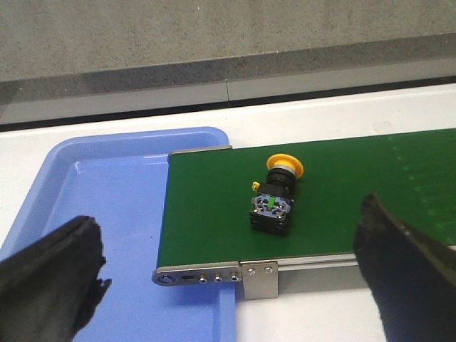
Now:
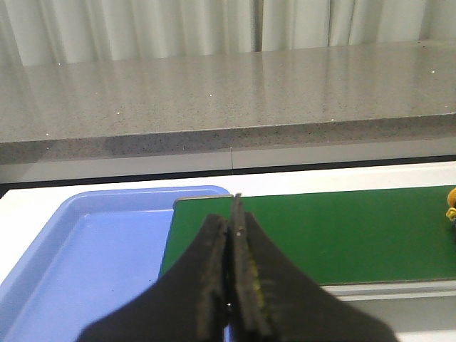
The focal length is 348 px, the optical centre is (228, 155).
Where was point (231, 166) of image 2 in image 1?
[228, 98]
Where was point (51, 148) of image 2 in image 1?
[25, 88]
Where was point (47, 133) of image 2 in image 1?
[16, 70]
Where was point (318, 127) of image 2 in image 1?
[324, 52]
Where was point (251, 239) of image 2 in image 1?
on the gripper
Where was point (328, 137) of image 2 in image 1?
[335, 62]
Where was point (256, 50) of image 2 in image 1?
out of view
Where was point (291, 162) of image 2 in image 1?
[293, 90]
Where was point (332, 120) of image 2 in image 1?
[341, 43]
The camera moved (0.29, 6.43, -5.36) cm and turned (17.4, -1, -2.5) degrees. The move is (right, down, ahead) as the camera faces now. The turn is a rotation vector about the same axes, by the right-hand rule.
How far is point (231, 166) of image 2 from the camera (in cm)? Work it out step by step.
Same point in image 1: (228, 98)
Lens distortion: small
Without the rotation = (228, 98) rotated by (-17.4, 1, 2.5) degrees = (234, 205)
Disparity in y = 205 - 166 = 39 px
Pixels from centre = 205 - 155 = 50 px
Depth = (focal length * move down - pixels from centre * move ahead) / disparity = (348 * 6.43 - 50 * (-5.36)) / 39 = (2237.64 - (-268)) / 39 = 2505.64 / 39 = 64.2 cm
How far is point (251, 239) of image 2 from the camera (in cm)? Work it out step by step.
Same point in image 1: it moves with the camera, so can't triangulate
Depth ~ 9.4 cm
